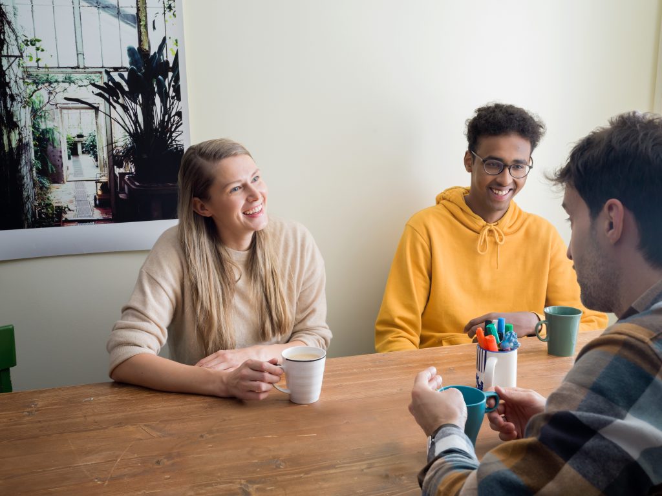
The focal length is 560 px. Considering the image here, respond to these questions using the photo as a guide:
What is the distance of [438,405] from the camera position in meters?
0.94

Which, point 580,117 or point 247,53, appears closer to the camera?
point 247,53

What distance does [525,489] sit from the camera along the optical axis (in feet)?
2.21

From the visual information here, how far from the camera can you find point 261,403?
1.21 metres

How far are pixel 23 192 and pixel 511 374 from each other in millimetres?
1661

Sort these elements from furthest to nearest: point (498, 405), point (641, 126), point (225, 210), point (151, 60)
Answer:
point (151, 60)
point (225, 210)
point (498, 405)
point (641, 126)

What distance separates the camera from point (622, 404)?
641 mm

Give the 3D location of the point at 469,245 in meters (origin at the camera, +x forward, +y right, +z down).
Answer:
(2.09, 0.51, -0.01)

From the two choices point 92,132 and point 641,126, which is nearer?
point 641,126

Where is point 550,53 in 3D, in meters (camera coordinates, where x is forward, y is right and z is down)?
(2.40, 0.94, -0.83)

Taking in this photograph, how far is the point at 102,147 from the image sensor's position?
196 cm

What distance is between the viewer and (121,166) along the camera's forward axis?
199 cm

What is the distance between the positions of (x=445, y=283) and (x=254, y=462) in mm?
1228

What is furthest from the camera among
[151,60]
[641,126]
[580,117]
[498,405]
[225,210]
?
[580,117]

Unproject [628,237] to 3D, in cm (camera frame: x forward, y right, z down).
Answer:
(78, 41, -1)

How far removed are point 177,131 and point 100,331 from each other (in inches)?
31.5

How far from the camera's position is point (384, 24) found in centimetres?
219

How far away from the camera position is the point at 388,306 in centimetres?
201

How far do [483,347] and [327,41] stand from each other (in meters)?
1.40

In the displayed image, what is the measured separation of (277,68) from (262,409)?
4.49 feet

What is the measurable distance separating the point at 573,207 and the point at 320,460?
599mm

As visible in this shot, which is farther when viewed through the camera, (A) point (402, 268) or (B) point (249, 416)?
(A) point (402, 268)

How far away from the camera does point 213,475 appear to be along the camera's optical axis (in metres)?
0.94
